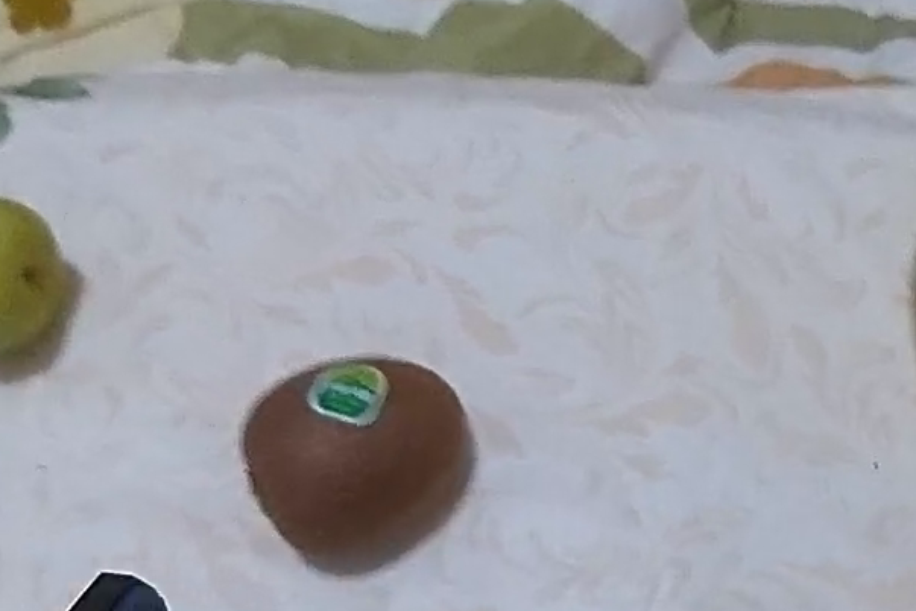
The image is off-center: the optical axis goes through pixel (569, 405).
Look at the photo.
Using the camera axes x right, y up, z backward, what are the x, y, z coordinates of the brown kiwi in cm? [-5.4, -3.5, -23.8]
